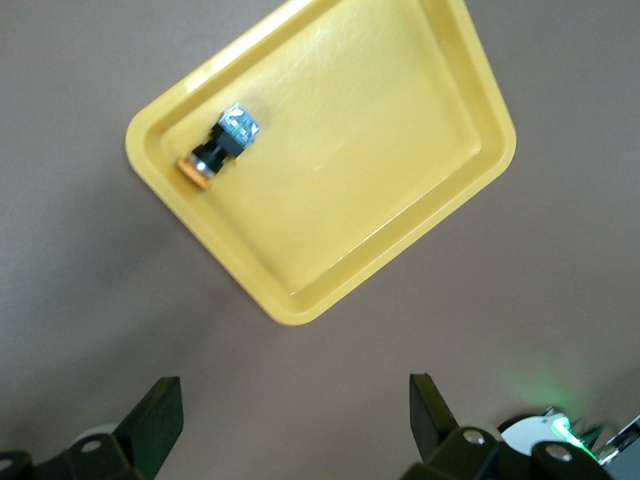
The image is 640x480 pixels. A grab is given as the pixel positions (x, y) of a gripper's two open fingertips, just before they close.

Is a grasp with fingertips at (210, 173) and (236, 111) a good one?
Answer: No

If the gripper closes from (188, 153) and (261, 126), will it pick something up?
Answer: No

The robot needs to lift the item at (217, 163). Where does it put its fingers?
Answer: [[197, 123], [242, 165]]

